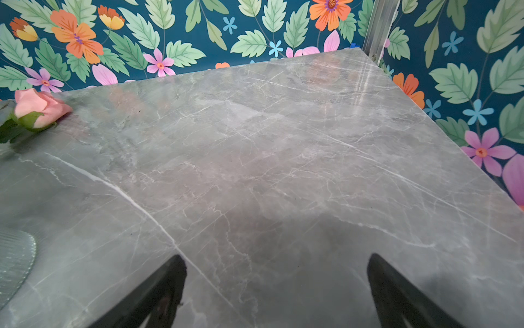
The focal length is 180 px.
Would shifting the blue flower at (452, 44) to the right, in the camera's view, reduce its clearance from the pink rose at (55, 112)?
no

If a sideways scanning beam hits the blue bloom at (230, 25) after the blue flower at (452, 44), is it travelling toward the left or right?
left

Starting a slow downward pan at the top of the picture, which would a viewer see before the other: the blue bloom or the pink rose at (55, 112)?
the blue bloom

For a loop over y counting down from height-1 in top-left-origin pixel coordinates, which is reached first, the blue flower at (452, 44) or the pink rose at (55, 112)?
the pink rose

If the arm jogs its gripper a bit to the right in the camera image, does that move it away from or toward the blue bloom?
away from

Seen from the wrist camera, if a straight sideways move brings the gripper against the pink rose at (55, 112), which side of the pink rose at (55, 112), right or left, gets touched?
right

